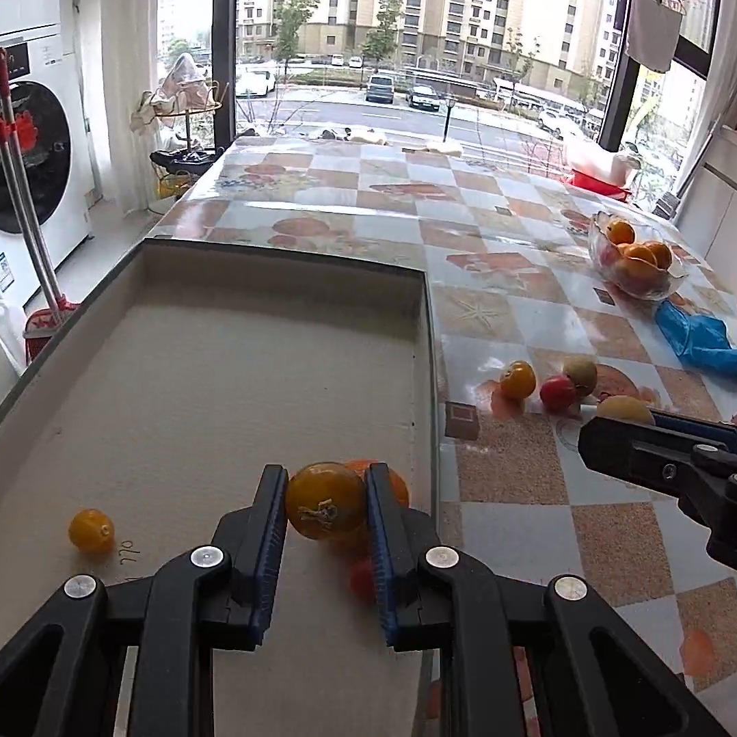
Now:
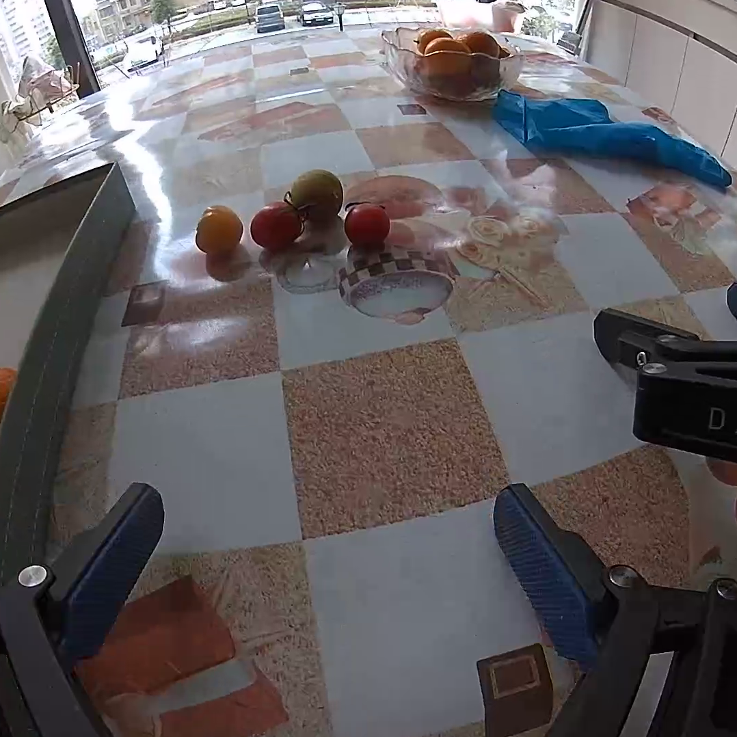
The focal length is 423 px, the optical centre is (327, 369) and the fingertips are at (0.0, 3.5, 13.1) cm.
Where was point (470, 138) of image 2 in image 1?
[645, 339]
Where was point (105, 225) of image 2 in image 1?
[429, 336]
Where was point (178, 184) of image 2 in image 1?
[443, 305]
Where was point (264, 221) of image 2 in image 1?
[552, 387]
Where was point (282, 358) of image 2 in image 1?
[568, 496]
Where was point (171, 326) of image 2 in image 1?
[489, 449]
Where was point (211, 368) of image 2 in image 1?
[527, 493]
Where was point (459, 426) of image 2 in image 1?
[654, 556]
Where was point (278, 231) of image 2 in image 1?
[560, 398]
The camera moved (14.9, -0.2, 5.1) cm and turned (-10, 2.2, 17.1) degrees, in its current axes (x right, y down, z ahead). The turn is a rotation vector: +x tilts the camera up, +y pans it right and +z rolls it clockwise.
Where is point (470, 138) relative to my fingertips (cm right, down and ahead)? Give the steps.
In image 1: (645, 339)
Lens distortion: too large to triangulate
Estimated depth: about 24.2 cm
Right of the camera: about 9.6 cm
Down from the camera: about -15.5 cm
Offset = (right, down, depth) - fingertips = (9.6, -15.5, 24.2) - (0.0, 3.5, 13.1) = (9.6, -19.0, 11.1) cm
Between the fingers? no
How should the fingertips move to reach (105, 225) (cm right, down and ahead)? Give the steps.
In image 1: (429, 336)
Lens distortion: too large to triangulate
Estimated depth: about 19.1 cm
Right of the camera: about -11.7 cm
Down from the camera: about -7.6 cm
Offset = (right, down, depth) - fingertips = (-11.7, -7.6, 19.1) - (0.0, 3.5, 13.1) = (-11.7, -11.1, 6.0) cm
Between the fingers? no
